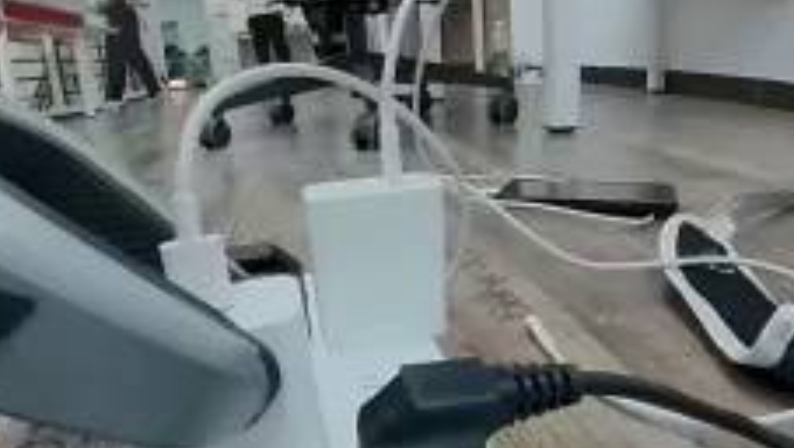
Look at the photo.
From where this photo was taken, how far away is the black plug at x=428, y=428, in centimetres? The black plug at x=428, y=428 sits about 12.5 centimetres away.
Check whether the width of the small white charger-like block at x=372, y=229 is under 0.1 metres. yep
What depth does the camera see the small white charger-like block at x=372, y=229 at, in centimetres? I'd say 19.0 centimetres.
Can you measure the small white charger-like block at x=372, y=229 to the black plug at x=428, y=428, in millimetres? approx 86 millimetres
